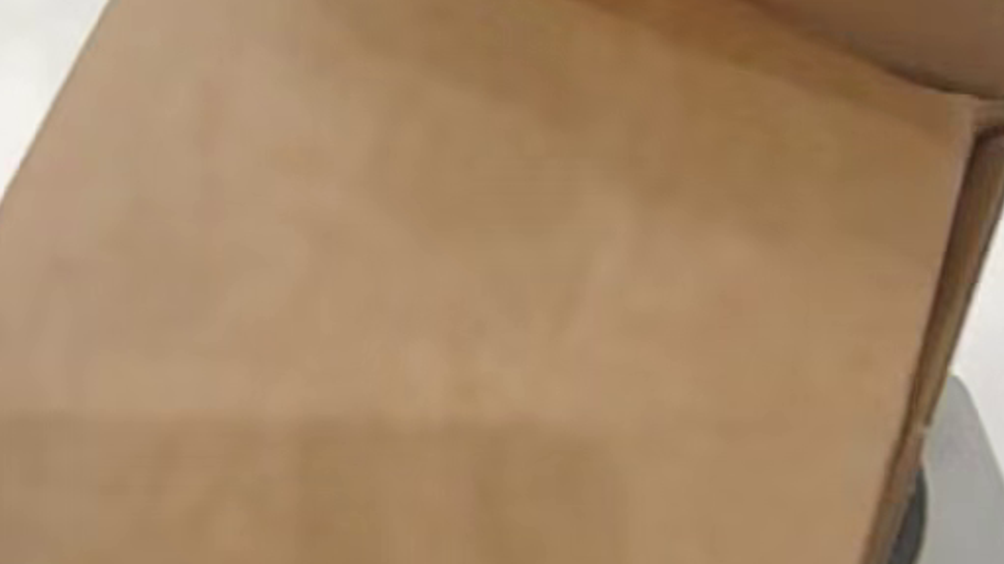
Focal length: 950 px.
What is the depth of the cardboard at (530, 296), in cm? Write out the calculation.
Real span ≈ 8.9 cm
Endpoints: (61, 94), (914, 462)
Span in pixels = √((914 - 61)² + (462 - 94)²) = 929 px
Distance = focal length · real span / span in pixels = 950 · 8.9 / 929 = 9.1 cm
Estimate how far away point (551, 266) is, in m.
0.087
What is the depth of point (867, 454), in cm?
8.5
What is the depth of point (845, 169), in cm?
9.1
